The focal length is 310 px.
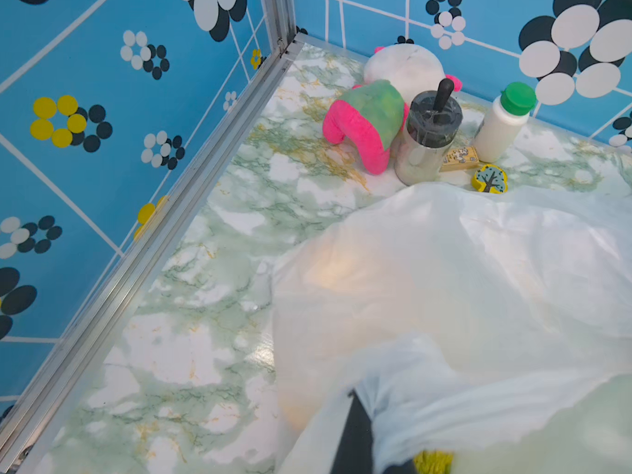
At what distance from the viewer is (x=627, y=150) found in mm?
457

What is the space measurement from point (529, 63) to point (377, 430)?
56.6 cm

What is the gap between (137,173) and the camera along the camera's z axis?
42.7 cm

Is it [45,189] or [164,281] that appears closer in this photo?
[45,189]

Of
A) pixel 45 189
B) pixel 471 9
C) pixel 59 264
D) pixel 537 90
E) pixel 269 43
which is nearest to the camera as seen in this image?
pixel 45 189

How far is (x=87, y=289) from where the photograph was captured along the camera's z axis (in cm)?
42.5

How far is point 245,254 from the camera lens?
401mm

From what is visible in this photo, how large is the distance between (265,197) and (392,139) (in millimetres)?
187

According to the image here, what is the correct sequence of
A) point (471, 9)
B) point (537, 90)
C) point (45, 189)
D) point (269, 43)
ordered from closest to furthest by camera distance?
1. point (45, 189)
2. point (471, 9)
3. point (537, 90)
4. point (269, 43)

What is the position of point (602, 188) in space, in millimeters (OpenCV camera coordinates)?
(441, -69, 411)

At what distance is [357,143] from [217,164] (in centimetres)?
20.2

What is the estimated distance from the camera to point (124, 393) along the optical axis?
35.2 centimetres

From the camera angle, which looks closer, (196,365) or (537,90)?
(196,365)

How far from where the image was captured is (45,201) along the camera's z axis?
0.340 meters

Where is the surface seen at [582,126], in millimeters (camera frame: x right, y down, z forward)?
(463, -179, 466)

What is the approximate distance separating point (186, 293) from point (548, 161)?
0.539 metres

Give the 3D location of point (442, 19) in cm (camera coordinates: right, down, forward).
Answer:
(19.5, -31.5, 44.3)

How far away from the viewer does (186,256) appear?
40.4 cm

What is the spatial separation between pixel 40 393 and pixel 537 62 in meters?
0.744

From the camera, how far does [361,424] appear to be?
0.233ft

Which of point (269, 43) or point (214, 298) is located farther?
point (269, 43)

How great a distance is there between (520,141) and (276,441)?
0.509 meters

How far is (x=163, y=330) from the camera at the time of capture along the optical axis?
0.373m
